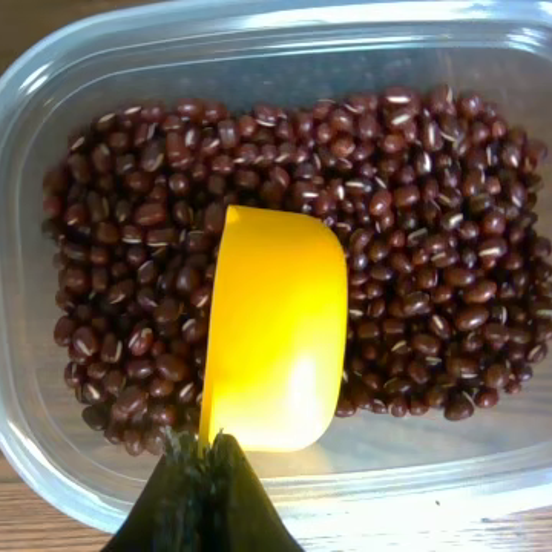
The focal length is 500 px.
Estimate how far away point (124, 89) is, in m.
0.177
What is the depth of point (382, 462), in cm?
18.4
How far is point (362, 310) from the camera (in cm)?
14.5
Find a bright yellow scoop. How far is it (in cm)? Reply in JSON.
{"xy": [273, 367], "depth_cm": 10.8}
